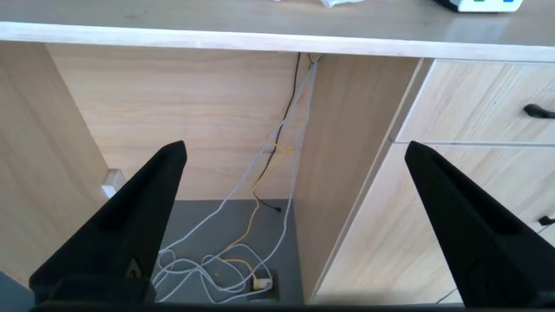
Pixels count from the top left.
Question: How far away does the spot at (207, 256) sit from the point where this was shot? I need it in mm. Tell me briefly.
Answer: Approximately 1121 millimeters.

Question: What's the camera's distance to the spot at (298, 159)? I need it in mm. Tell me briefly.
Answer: Approximately 1115 millimeters.

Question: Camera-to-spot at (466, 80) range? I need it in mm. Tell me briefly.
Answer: Roughly 363 millimeters from the viewpoint.

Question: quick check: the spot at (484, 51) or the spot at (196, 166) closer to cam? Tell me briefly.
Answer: The spot at (484, 51), by the look of it.

